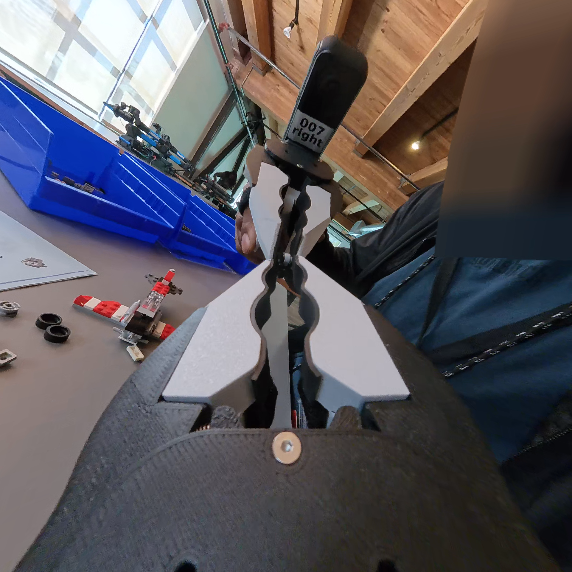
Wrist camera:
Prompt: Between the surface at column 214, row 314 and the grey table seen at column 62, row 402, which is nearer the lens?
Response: The surface at column 214, row 314

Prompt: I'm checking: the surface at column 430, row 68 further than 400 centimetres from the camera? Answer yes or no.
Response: No

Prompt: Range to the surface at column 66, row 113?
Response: Around 168.9 centimetres

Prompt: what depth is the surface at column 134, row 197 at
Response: Around 52.2 centimetres

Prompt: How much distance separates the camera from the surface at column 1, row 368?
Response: Around 14.7 centimetres

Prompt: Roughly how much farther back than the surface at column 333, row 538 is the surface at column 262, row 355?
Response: Around 3.6 centimetres

